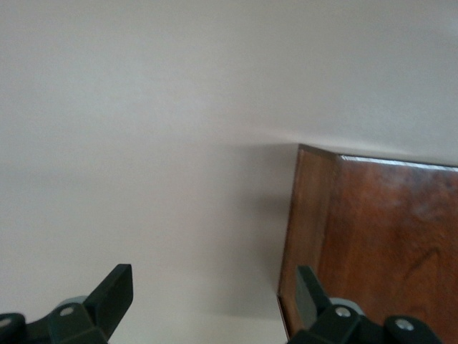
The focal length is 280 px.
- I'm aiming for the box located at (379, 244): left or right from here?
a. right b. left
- a
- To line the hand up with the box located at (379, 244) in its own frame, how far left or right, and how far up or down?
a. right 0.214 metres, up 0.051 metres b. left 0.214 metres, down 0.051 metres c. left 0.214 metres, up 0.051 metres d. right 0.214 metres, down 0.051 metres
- d
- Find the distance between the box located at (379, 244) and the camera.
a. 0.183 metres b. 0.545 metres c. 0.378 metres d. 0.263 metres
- c
